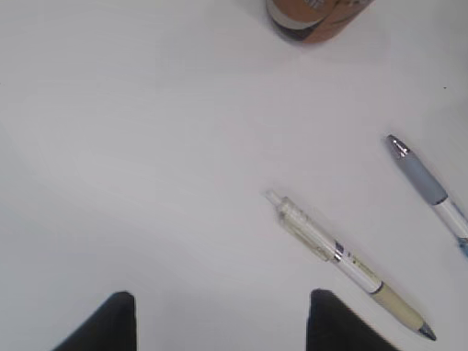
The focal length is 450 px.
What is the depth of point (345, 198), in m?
0.299
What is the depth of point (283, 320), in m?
0.288
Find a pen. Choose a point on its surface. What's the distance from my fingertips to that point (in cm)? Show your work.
Where the fingertips would meet: pixel (223, 323), depth ≈ 12.0 cm
Pen: pixel (294, 220), depth ≈ 28.3 cm
Ahead = object depth - fingertip depth = 28.3 - 12.0 = 16.3 cm
Right of the fingertips ≈ 4.8 cm
Down from the fingertips ≈ -2.2 cm
Straight-line distance = √(ahead² + right² + down²) = √(16.3² + 4.8² + (-2.2)²) = 17.1 cm
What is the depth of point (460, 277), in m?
0.312
